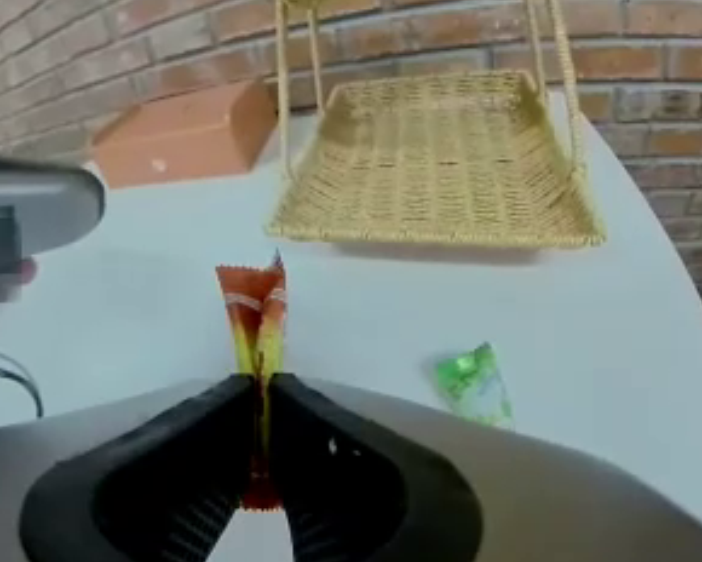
camera to the green packet at 468,379 distance pls
[A] 13.8 cm
[B] 19.5 cm
=> [B] 19.5 cm
what is distance of the red-orange sachet at 252,311 to the camera
[A] 12.8 cm
[B] 48.0 cm
[C] 24.8 cm
[D] 93.0 cm
=> [A] 12.8 cm
Report the point-to-point distance between the red-orange sachet at 252,311 and the green packet at 468,379.
[A] 20.2 cm
[B] 12.2 cm
=> [B] 12.2 cm
What is the depth value of the table at 76,289?
[A] 31.6 cm
[B] 44.6 cm
=> [A] 31.6 cm
How far does the basket at 441,168 lie from the point of view of this shot?
[A] 16.0 cm
[B] 32.4 cm
[C] 65.3 cm
[D] 131.6 cm
=> [B] 32.4 cm
How far is the point at 509,345 from me, looking through this camera?
[A] 6.0 cm
[B] 3.1 cm
[C] 11.7 cm
[D] 23.0 cm
=> [D] 23.0 cm
